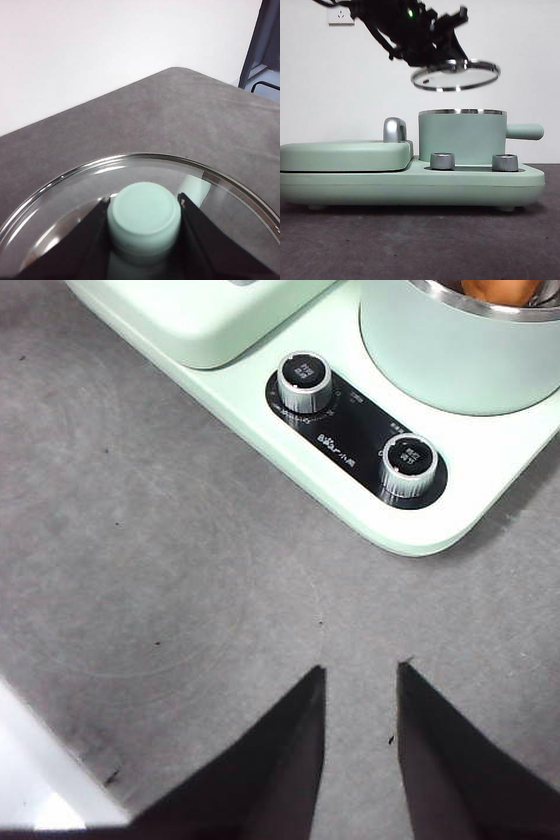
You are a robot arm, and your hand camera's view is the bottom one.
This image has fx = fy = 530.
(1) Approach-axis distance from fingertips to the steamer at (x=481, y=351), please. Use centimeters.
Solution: About 21.1 centimeters
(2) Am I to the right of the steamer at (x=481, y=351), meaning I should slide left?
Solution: No
